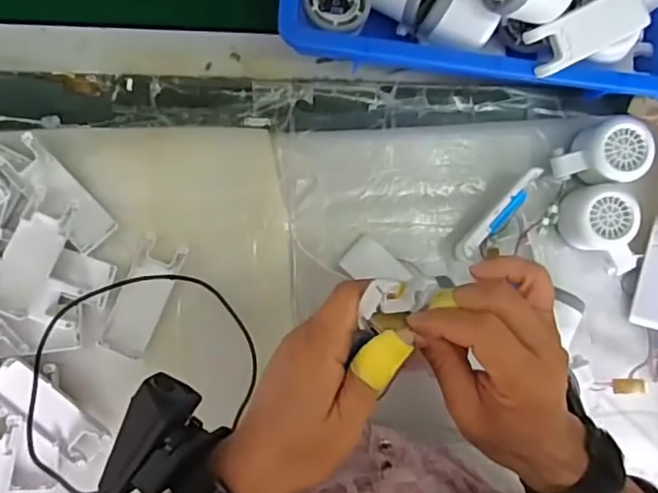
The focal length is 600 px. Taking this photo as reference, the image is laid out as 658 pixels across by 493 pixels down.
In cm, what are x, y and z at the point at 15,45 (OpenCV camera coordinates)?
(-27.2, -17.5, 52.2)

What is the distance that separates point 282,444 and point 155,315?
24.3 cm

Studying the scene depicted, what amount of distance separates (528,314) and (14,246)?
1.311 ft

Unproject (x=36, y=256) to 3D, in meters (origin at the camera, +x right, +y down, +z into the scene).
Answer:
(-0.237, 0.008, 0.487)

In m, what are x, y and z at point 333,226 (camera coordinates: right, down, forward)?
(0.004, -0.019, 0.547)

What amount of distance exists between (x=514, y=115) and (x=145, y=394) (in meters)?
0.426

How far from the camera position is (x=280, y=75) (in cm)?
54.6

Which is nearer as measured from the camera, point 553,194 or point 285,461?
point 285,461

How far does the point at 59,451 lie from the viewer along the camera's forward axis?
495 mm

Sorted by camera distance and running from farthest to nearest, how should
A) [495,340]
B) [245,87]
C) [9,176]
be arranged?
1. [245,87]
2. [9,176]
3. [495,340]

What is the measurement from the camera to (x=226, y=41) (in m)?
0.544

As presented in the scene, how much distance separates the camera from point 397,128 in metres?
0.556

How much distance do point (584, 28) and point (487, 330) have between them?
0.311m

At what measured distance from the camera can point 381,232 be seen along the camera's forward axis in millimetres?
555

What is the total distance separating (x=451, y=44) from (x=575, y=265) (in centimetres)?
23.6

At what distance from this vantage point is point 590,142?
535 mm

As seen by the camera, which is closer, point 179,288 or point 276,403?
point 276,403

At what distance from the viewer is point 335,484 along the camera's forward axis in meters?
0.350

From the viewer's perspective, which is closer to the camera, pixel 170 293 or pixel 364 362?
pixel 364 362

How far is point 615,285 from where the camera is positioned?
1.881ft

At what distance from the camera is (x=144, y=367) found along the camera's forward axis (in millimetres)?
511

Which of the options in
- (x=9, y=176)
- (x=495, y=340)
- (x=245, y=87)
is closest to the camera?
(x=495, y=340)

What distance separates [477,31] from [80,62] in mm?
342
